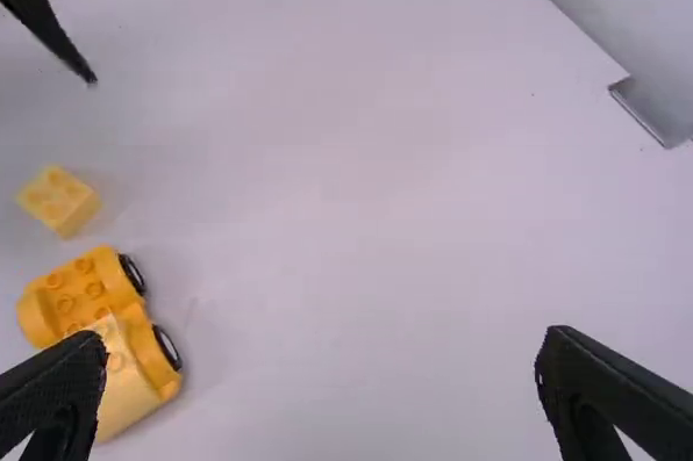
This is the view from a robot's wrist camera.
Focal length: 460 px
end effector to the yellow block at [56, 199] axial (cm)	17.2
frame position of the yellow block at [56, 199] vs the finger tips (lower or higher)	higher
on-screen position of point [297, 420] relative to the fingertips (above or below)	below
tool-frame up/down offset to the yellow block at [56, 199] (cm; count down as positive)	5.3
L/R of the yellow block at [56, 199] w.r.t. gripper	left
